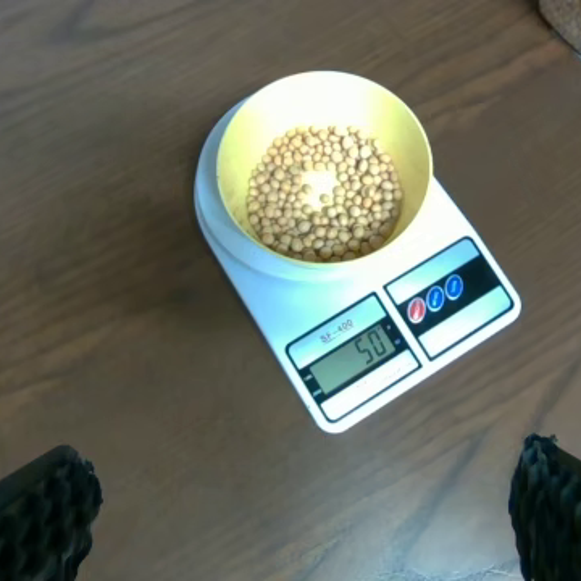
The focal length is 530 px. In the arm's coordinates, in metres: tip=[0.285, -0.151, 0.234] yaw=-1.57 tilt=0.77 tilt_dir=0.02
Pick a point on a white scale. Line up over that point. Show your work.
White scale: at (363, 330)
Going straight down, the gripper lands at: (307, 468)
Gap right in the picture ≈ 0.034 m
Gap up in the picture ≈ 0.082 m
Picture right, in the arm's axes = (cos(yaw), sin(yaw)) = (cos(-1.57), sin(-1.57)) = (0.001, -1.000)
Picture up, in the arm's axes = (-sin(yaw), cos(yaw)) = (1.000, 0.001)
Move = gap right × picture right + gap up × picture up = 0.034 × (0.001, -1.000) + 0.082 × (1.000, 0.001) = (0.082, -0.034) m
Target = tip + move = (0.285, -0.151) + (0.082, -0.034) = (0.367, -0.185) m
Distance to move = √(0.082² + (-0.034)²) = 0.089 m
Lined up already (within 0.02 m)? 0.089 ≥ 0.02, so no
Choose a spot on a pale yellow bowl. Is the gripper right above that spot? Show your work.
Pale yellow bowl: at (321, 97)
Going straight down, the gripper lands at: (307, 468)
Gap right in the picture ≈ 0.007 m
Gap up in the picture ≈ 0.211 m
Picture right, in the arm's axes = (cos(yaw), sin(yaw)) = (cos(-1.57), sin(-1.57)) = (0.001, -1.000)
Picture up, in the arm's axes = (-sin(yaw), cos(yaw)) = (1.000, 0.001)
Move = gap right × picture right + gap up × picture up = 0.007 × (0.001, -1.000) + 0.211 × (1.000, 0.001) = (0.211, -0.007) m
Target = tip + move = (0.285, -0.151) + (0.211, -0.007) = (0.496, -0.158) m
Distance to move = √(0.211² + (-0.007)²) = 0.211 m
Lined up (within 0.02 m)? 0.211 ≥ 0.02, so no
